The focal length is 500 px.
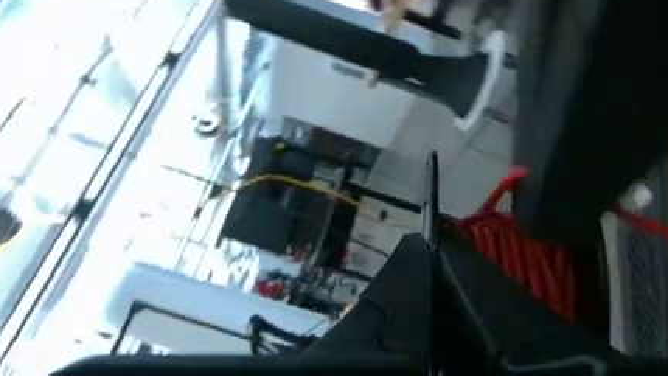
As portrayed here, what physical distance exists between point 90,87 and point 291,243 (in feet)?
6.96

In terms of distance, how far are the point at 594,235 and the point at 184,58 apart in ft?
13.01

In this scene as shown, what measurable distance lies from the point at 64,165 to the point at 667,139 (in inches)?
154.99

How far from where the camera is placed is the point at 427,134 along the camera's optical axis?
4975mm

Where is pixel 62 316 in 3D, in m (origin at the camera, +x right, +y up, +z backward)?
(-1.733, -0.821, -3.466)

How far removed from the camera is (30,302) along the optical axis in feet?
10.55

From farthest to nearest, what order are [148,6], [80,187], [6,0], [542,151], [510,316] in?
[148,6] → [80,187] → [6,0] → [542,151] → [510,316]

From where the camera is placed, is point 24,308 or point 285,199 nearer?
point 285,199

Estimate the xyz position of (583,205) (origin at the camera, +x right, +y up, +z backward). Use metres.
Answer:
(0.045, -0.003, -0.087)

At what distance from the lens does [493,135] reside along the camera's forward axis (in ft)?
11.05

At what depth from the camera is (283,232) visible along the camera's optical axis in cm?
268.7

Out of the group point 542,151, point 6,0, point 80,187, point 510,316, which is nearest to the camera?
point 510,316

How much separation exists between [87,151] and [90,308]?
105.0cm

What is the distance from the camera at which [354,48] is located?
1.80 metres

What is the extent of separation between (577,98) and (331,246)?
272.4 cm

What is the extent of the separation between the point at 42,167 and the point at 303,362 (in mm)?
3976

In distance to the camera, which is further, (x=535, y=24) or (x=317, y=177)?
(x=317, y=177)

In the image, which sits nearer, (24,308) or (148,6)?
(24,308)

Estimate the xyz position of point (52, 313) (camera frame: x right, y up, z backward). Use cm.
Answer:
(-179.2, -79.6, -345.1)

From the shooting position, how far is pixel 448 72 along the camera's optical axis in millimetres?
1777

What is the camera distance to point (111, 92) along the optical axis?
12.437 feet

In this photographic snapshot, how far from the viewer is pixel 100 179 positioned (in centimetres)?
352.4

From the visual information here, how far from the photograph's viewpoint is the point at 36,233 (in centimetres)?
338.3
